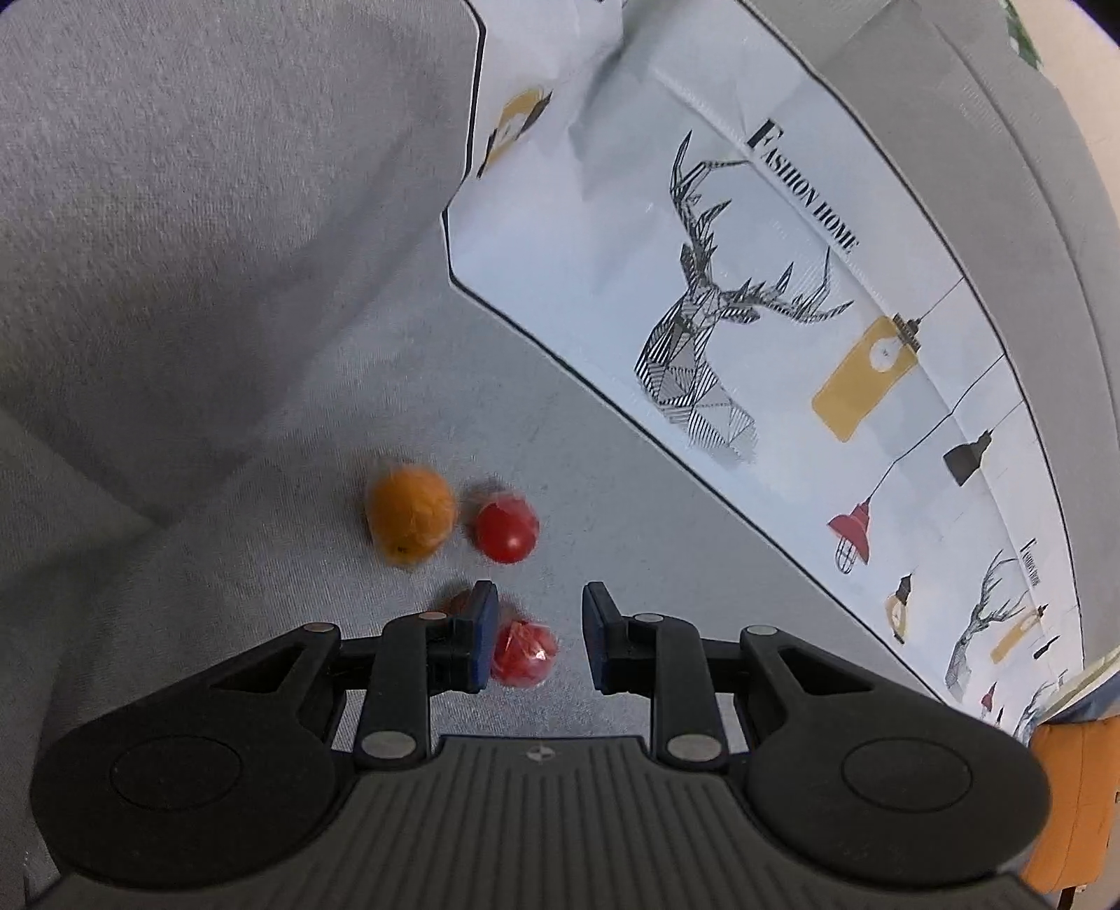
[request] Which side of the frame should the arm head for if it wants to touch the white printed cloth @ (x=770, y=295): left or right?
(A) left (B) right
[reply] (B)
[request] Drag the white printed cloth @ (x=770, y=295) horizontally toward the nearest side edge of the frame. Which of its sides is at the back, right or left?
(A) left (B) right
[reply] (A)
